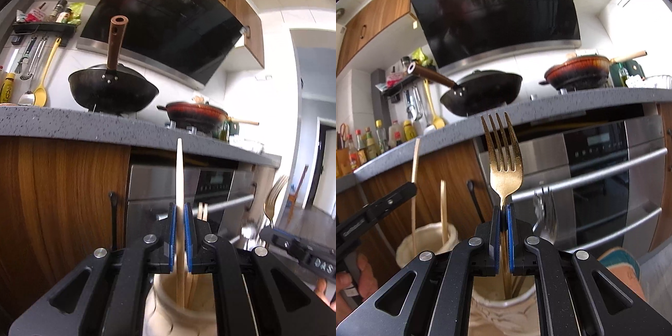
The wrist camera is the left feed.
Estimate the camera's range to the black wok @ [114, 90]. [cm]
41.6 centimeters

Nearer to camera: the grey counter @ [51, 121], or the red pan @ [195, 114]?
the grey counter

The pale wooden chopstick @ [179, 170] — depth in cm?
14.9 centimeters

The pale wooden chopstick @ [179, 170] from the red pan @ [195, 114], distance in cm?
57.9 centimeters

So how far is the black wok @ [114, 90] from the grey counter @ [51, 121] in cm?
28.9 centimeters

